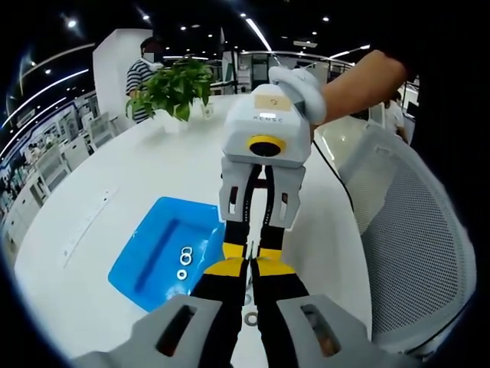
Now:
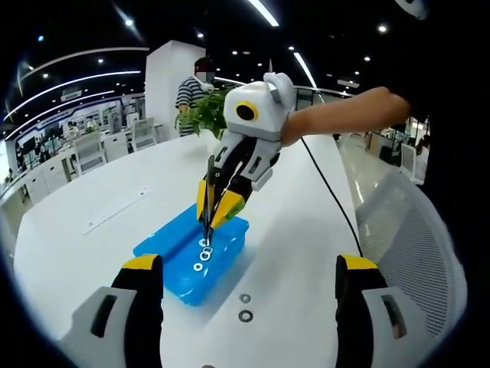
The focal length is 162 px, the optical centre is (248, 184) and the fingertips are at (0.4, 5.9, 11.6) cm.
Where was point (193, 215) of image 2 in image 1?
[160, 213]
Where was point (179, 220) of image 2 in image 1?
[147, 222]
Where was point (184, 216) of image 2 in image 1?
[152, 216]
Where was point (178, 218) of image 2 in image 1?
[146, 221]
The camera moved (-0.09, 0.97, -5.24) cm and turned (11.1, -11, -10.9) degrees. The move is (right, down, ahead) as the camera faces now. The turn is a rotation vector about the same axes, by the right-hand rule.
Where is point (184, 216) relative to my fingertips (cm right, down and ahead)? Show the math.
Same point in image 1: (152, 216)
Lens distortion: large, but it mostly cancels out here
Corrected for the turn = (152, 216) rotated by (-11.1, 11, 10.9) degrees = (180, 230)
Disparity in y = 230 - 216 = 14 px
Pixels from centre = 230 - 184 = 46 px
Depth = (focal length × move down - pixels from centre × move ahead) / disparity = (162 × 0.97 - 46 × (-5.24)) / 14 = (157.14 - (-241.04)) / 14 = 398.18 / 14 = 28.4 cm
Right of the camera ≈ -12.0 cm
Down from the camera ≈ 5.9 cm
Offset = (right, down, depth) - fingertips = (-12.0, 5.9, 28.4) - (0.4, 5.9, 11.6) = (-12.4, 0.0, 16.8) cm
Between the fingers? no
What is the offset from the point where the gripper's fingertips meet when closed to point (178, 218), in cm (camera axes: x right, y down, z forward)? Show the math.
Same point in image 1: (146, 221)
Lens distortion: large, but it mostly cancels out here
Corrected for the turn = (146, 221) rotated by (-11.1, 11, 10.9) degrees = (174, 234)
Disparity in y = 234 - 218 = 16 px
Pixels from centre = 234 - 184 = 50 px
Depth = (focal length × move down - pixels from centre × move ahead) / disparity = (162 × 0.97 - 50 × (-5.24)) / 16 = (157.14 - (-262)) / 16 = 419.14 / 16 = 26.2 cm
Right of the camera ≈ -12.3 cm
Down from the camera ≈ 6.0 cm
Offset = (right, down, depth) - fingertips = (-12.3, 6.0, 26.2) - (0.4, 5.9, 11.6) = (-12.7, 0.1, 14.6) cm
Between the fingers? no
